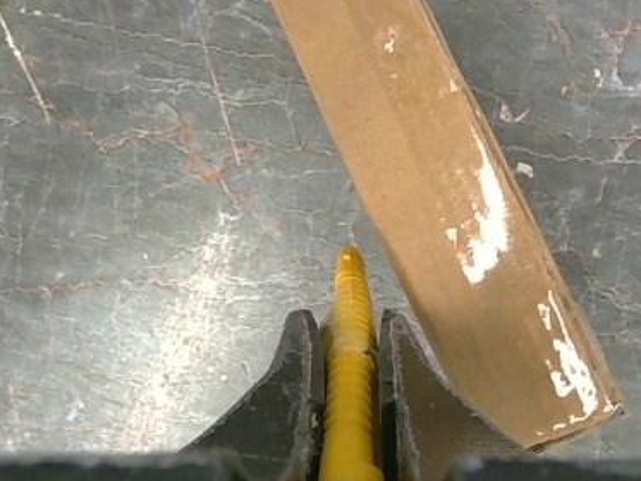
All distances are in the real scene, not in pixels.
- direct distance point <81, 328>–point <38, 447>: 6 cm
- 3D dist point <555, 406> to point <88, 313>: 22 cm
- estimated depth of point <559, 473>: 3 cm
